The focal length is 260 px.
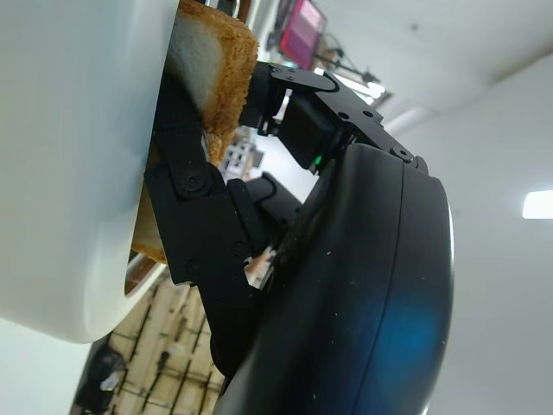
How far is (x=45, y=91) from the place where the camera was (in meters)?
0.061

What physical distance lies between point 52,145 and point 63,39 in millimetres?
25

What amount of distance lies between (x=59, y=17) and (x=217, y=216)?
58mm

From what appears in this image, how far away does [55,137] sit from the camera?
0.065 meters

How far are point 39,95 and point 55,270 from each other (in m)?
0.052

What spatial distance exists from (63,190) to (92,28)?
0.042m

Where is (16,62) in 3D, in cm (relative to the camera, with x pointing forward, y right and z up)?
(5.9, -5.9, 3.3)

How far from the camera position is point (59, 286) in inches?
3.28

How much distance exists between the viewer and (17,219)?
0.073 meters

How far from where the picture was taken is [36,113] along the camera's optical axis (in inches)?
2.48

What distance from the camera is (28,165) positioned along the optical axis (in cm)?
6.7

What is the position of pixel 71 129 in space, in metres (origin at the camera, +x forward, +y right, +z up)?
(0.065, -0.050, 0.019)

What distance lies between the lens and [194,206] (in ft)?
0.250

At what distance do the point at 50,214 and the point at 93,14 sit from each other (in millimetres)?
53

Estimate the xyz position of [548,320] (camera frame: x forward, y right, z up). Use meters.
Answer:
(1.710, 1.917, -0.799)

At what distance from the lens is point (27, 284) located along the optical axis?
84mm

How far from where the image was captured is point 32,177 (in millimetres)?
69
